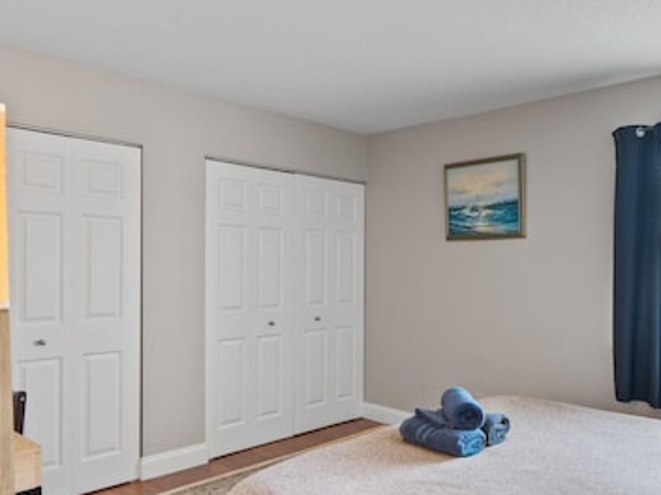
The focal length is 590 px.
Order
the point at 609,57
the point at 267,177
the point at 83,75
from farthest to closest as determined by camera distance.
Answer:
the point at 267,177, the point at 83,75, the point at 609,57

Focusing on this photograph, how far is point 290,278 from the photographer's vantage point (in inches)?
180

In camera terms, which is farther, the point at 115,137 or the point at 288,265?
the point at 288,265

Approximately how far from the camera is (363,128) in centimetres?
486

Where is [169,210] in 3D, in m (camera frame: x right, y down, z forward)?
(-0.99, -0.23, 3.94)

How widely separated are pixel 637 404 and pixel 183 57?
3.25m

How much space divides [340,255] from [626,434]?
9.06ft

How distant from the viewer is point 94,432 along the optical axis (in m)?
3.64

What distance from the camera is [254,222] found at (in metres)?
4.36

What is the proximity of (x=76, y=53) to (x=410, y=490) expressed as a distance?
2.82 meters

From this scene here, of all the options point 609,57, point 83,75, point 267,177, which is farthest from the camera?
point 267,177

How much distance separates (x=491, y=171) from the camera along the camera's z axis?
4.13 meters

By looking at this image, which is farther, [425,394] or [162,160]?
[425,394]

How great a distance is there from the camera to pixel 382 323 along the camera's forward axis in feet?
16.3

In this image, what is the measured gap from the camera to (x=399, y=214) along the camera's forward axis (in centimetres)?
482

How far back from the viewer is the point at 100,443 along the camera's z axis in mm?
3653

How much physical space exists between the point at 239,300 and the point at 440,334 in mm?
1512

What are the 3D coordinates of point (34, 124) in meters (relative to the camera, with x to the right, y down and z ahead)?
(-1.54, -0.65, 3.42)

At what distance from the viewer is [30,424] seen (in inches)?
135

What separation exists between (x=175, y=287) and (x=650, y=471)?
2927 millimetres

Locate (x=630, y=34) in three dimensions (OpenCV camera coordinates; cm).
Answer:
(145, -103, 272)

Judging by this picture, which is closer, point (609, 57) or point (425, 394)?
point (609, 57)

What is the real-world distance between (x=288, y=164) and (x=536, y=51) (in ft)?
6.88
